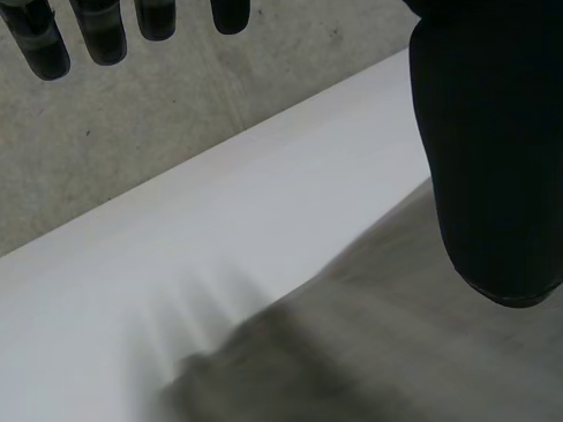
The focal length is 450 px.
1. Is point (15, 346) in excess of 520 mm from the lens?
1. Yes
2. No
2.
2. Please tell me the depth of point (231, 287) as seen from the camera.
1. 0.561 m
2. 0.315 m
2.
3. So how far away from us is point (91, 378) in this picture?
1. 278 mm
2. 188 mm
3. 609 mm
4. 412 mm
1.
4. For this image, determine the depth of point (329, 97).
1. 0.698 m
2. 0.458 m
1.
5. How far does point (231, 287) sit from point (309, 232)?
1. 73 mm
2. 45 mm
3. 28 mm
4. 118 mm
1.
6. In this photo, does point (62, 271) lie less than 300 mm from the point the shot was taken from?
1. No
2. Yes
1.
